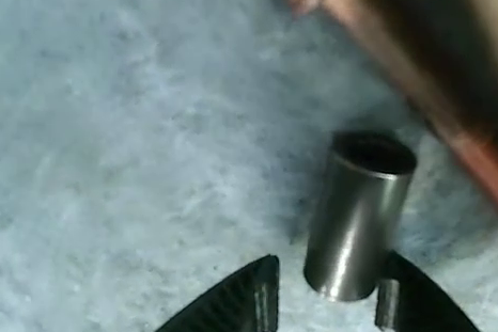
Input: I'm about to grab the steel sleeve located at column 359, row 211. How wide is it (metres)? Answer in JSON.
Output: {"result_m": 0.016}
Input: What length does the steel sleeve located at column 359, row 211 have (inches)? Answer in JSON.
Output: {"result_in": 1.5}
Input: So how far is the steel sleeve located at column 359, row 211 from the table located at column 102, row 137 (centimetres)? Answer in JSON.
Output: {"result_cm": 6.2}
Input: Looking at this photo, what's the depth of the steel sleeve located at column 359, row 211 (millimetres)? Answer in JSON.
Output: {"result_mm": 93}
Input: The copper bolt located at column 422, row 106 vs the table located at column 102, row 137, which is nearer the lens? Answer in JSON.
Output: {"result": "copper bolt"}
